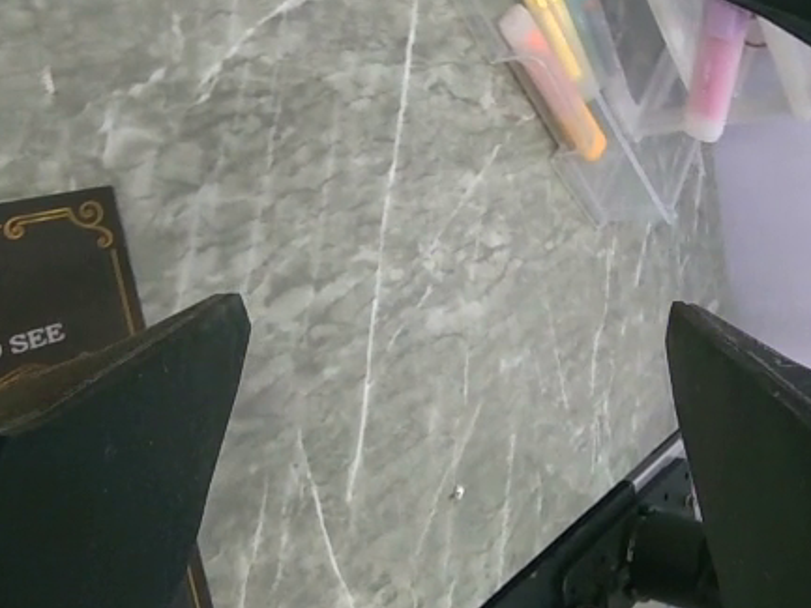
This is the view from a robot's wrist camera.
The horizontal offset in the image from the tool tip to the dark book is 0.15 m left.
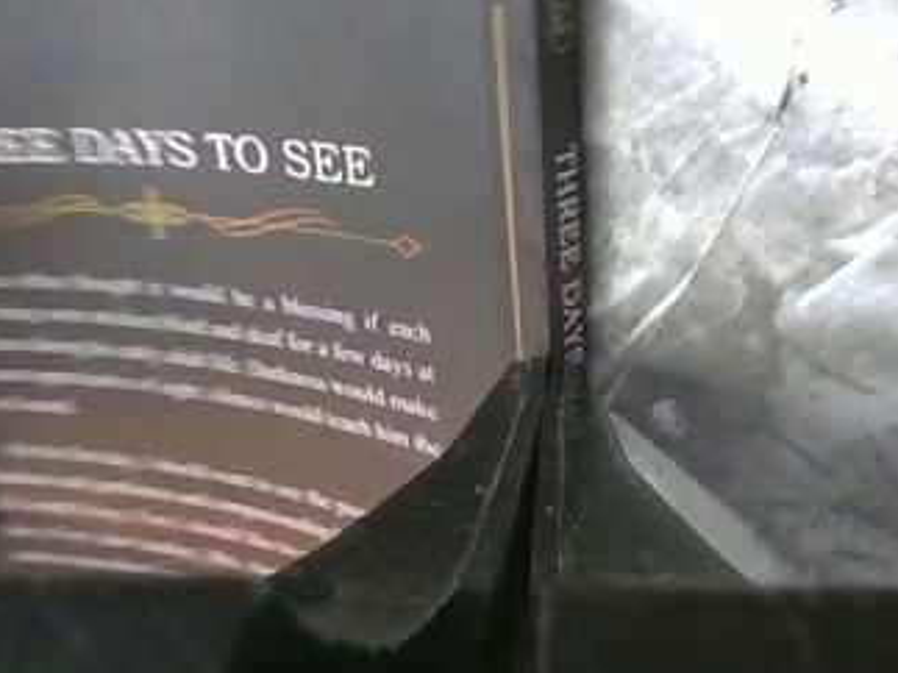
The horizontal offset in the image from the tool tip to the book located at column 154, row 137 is 0.06 m left.
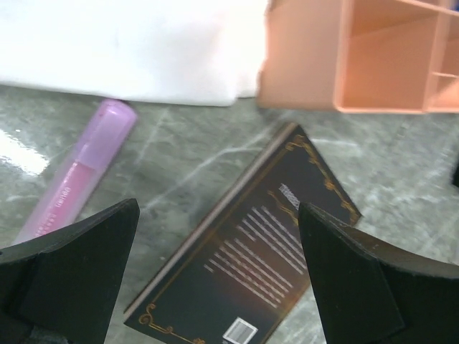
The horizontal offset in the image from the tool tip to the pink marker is 0.09 m left.
